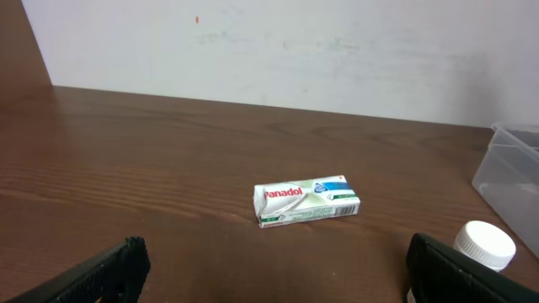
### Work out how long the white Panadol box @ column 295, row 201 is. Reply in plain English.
The longest side of the white Panadol box @ column 295, row 201 is approximately 122 mm.

